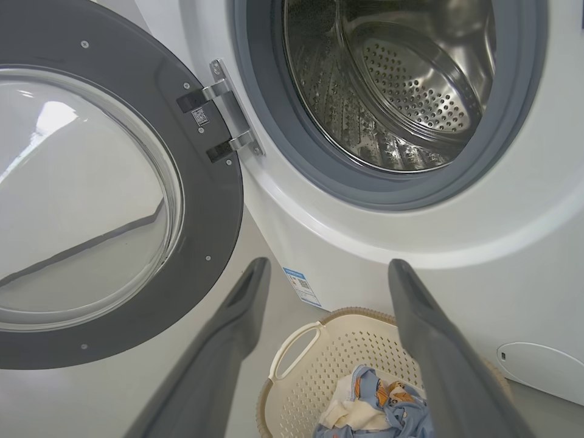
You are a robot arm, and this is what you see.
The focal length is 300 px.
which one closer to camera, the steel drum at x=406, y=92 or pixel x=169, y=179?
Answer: Pixel x=169, y=179.
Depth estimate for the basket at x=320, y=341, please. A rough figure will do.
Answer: About 0.46 m.
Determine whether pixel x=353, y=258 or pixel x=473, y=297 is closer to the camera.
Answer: Pixel x=473, y=297.
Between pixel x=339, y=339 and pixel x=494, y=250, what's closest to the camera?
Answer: Pixel x=494, y=250.
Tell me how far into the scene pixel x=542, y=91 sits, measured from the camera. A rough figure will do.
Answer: About 0.19 m.
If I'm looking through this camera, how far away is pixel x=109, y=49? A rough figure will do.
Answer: About 0.34 m.
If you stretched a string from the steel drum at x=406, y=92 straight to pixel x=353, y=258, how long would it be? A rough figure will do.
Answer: About 0.33 m.
